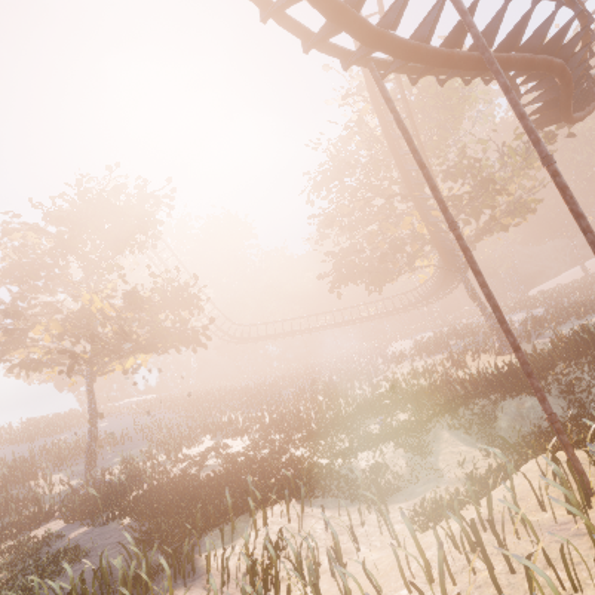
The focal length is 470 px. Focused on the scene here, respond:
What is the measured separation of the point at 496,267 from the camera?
72.7m

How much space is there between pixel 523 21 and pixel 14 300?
24710 millimetres

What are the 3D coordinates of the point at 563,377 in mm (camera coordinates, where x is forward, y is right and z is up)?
(16105, 9282, -2818)

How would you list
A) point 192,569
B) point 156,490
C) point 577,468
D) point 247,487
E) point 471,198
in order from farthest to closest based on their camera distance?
point 471,198
point 156,490
point 247,487
point 192,569
point 577,468

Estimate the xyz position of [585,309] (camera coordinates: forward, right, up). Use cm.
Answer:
(3728, 2325, -101)

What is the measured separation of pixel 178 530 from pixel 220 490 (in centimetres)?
342

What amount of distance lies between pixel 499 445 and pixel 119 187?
2162cm

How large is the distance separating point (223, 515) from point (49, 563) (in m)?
5.52

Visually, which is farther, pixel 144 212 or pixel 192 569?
pixel 144 212

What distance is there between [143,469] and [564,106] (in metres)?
23.3

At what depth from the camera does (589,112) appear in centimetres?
1794

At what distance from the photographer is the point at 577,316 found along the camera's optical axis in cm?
3446

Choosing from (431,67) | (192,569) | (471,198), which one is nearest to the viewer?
(431,67)

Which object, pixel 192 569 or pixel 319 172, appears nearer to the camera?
pixel 192 569

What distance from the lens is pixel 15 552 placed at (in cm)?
1635

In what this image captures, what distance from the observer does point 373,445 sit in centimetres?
1657

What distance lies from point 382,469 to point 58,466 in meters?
24.6

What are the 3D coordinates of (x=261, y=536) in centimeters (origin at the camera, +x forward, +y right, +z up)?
(1244, -92, -633)

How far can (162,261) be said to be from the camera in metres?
44.2

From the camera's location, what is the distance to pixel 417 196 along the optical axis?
25321 mm

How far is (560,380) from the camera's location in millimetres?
16122

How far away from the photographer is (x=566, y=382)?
16.0 metres

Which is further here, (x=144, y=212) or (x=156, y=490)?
(x=144, y=212)
